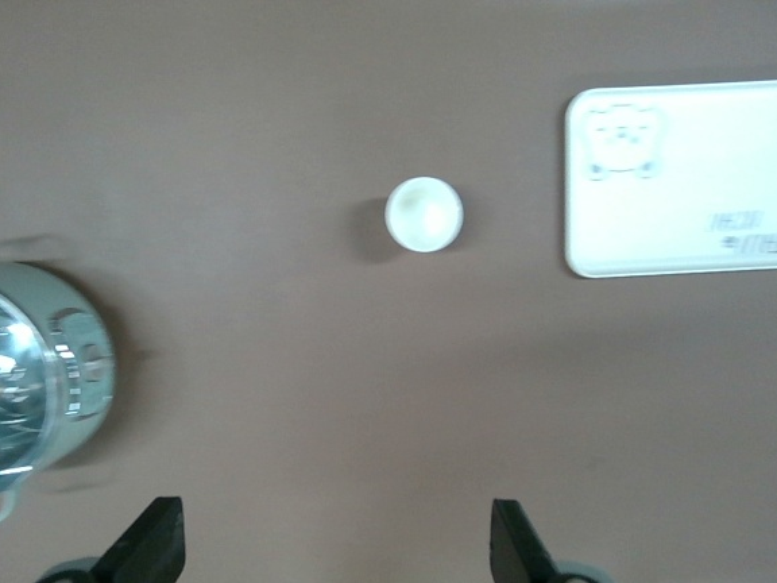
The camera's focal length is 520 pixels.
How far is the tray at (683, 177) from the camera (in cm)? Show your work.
True size ≈ 22.4 cm
Edges: (676, 85), (685, 273)
Apparent size = √((685 − 676)² + (273 − 85)²) = 188 px
Depth = focal length × true size ÷ apparent size = 520 × 22.4 ÷ 188 = 62.0 cm
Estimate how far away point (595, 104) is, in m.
0.616
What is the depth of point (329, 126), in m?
0.617
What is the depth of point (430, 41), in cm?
60.6
